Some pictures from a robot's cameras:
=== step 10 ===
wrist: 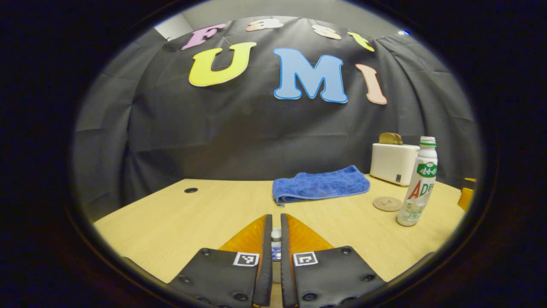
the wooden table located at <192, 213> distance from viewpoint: 284 millimeters.
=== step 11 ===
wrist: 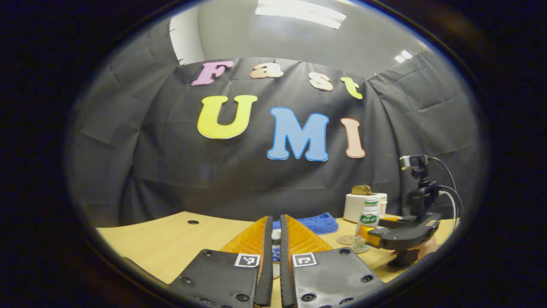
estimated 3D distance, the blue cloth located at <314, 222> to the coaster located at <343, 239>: 191 millimeters.
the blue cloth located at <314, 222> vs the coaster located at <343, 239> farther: The blue cloth.
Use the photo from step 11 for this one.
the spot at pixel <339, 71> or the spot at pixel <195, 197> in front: The spot at pixel <195, 197>.
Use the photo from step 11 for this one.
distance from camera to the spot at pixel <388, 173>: 670 millimeters.
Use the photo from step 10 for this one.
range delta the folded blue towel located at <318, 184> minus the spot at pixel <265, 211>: 86 millimeters.
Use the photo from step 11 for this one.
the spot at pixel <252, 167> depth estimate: 685 millimeters.
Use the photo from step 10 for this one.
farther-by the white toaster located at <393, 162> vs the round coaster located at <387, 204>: 120 millimeters.
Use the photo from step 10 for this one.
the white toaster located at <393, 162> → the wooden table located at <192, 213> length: 685 millimeters.
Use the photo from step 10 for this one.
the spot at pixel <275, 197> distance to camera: 368 millimeters.
